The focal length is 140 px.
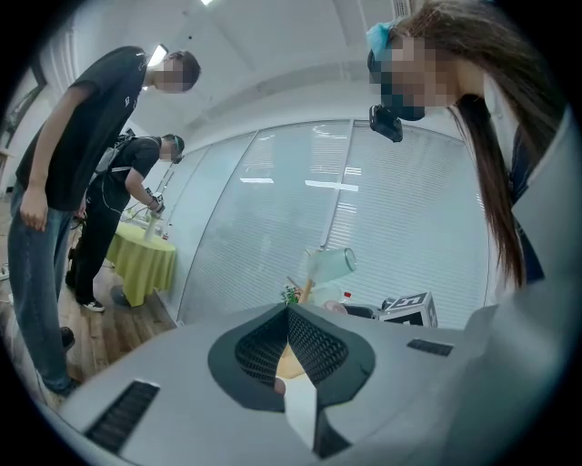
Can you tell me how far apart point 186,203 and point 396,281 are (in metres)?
2.24

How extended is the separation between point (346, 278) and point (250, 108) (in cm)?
285.7

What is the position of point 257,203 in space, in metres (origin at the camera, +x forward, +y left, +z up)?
(1.061, 0.265, 0.228)

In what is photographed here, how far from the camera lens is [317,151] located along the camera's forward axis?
3.348ft

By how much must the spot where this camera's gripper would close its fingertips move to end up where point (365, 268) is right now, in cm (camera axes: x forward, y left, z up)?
(56.2, -38.7, -13.9)

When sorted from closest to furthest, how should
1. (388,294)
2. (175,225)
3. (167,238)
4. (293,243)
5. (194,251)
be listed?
1. (388,294)
2. (293,243)
3. (194,251)
4. (167,238)
5. (175,225)

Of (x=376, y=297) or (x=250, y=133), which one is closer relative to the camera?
(x=376, y=297)

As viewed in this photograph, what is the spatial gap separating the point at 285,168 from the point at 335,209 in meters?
0.57

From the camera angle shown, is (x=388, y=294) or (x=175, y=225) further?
(x=175, y=225)

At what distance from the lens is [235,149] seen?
1510mm

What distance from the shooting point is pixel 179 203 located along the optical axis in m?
1.65

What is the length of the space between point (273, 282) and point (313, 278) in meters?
0.57

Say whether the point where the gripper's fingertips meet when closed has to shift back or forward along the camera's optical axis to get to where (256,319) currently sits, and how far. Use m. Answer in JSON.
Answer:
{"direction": "back", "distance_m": 0.033}

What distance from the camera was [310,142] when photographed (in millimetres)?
1086

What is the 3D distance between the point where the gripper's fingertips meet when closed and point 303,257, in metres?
0.70

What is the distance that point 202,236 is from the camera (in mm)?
1200

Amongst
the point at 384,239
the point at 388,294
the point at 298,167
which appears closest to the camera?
the point at 388,294

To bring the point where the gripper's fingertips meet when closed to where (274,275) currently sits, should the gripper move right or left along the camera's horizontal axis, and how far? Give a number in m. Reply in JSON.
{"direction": "left", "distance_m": 0.114}

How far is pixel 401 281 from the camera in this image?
1.894ft

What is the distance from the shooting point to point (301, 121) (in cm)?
120.4

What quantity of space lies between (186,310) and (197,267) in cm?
45.1

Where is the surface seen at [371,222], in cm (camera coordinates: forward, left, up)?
(72.7, -46.3, 5.5)

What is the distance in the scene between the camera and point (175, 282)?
3.841ft

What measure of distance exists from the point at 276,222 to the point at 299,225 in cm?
16.8

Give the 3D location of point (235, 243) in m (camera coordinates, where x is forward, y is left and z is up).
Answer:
(1.020, 0.435, -0.089)

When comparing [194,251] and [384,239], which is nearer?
[384,239]

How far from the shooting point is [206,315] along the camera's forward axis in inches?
36.15
